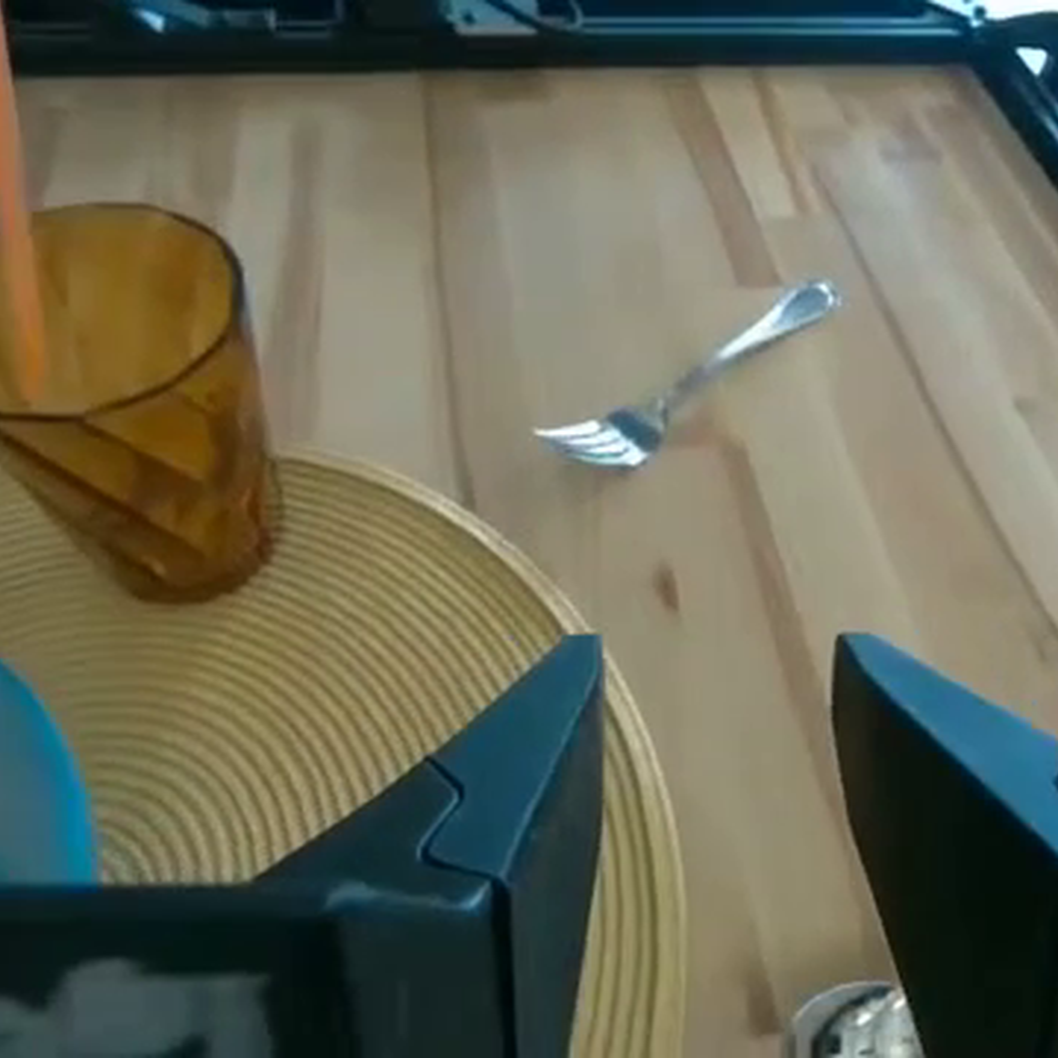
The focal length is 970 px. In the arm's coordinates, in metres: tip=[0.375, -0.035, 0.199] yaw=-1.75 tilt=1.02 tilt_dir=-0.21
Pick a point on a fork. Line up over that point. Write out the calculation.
Fork: at (618, 439)
Going straight down, the gripper lands at: (651, 1037)
Offset right in the image ≈ -0.015 m
Offset up in the image ≈ 0.222 m
Image right, in the arm's axes = (cos(yaw), sin(yaw)) = (cos(-1.75), sin(-1.75)) = (-0.178, -0.984)
Image up, in the arm's axes = (-sin(yaw), cos(yaw)) = (0.984, -0.178)
Move = offset right × image right + offset up × image up = -0.015 × (-0.178, -0.984) + 0.222 × (0.984, -0.178) = (0.221, -0.025) m
Goal = tip + move = (0.375, -0.035) + (0.221, -0.025) = (0.596, -0.060) m
Distance to move = √(0.221² + (-0.025)²) = 0.222 m
Already lined up (within 0.02 m)? 0.222 ≥ 0.02, so no
